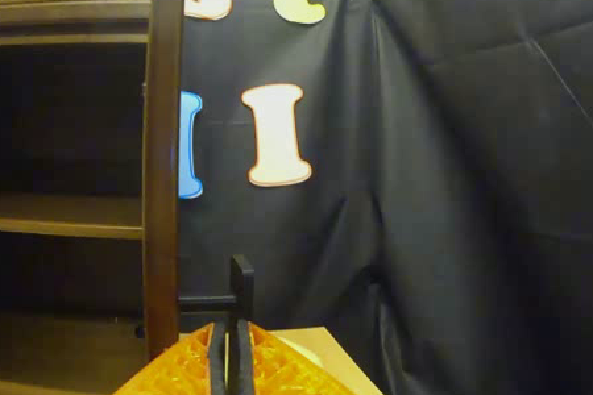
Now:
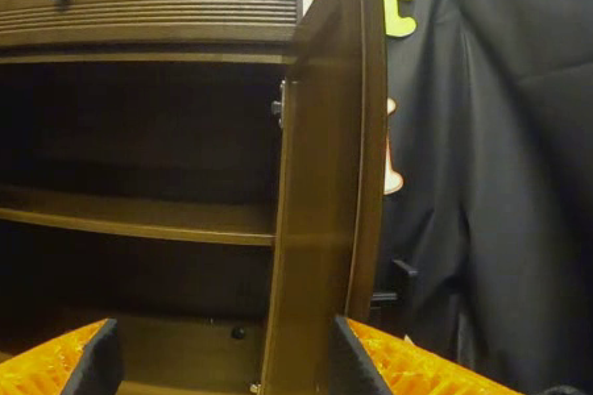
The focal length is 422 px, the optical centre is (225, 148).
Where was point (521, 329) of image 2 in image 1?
[445, 320]
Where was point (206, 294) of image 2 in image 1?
[106, 293]
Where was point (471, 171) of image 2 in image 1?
[381, 159]
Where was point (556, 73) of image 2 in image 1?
[469, 56]
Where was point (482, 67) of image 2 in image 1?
[392, 54]
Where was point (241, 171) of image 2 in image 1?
[131, 161]
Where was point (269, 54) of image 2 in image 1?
[137, 33]
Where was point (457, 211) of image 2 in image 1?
[369, 200]
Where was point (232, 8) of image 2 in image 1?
out of view
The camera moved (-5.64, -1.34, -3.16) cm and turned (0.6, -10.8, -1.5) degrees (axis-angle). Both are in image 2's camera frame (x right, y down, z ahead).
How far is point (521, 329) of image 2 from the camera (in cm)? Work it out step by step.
Match in image 1: (445, 320)
Lens distortion: too large to triangulate
Depth: about 70.2 cm
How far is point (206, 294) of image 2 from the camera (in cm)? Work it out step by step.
Match in image 1: (106, 293)
Lens distortion: too large to triangulate
Depth: about 84.0 cm
